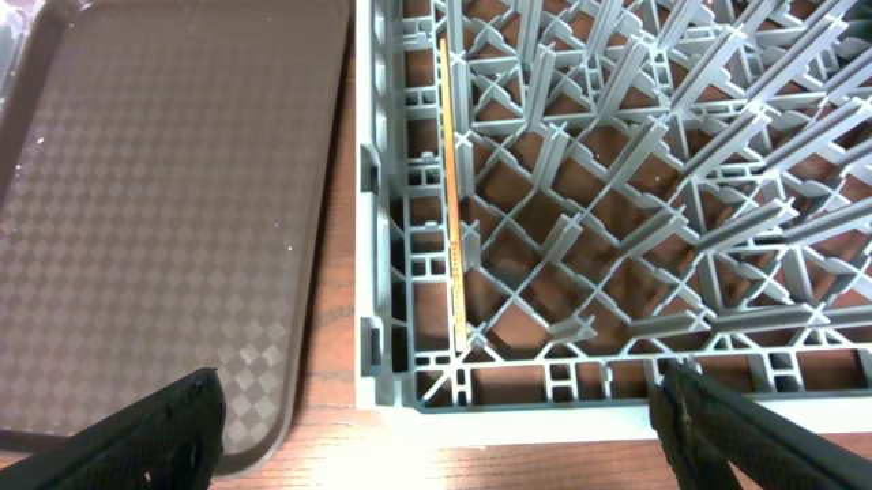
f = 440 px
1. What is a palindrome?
A palindrome is a word or phrase that reads the same forwards and backwards, such as "level".
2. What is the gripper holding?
Nothing; its jaws are open and empty.
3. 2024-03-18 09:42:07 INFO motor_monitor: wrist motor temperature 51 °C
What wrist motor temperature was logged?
The logged wrist motor temperature was 51 °C.
4. how far from the chopstick at (453, 203) are the gripper tips right now
No need to be exact.
9 inches.
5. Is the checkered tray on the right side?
No, it's on the left.
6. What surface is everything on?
A brown wooden surface.
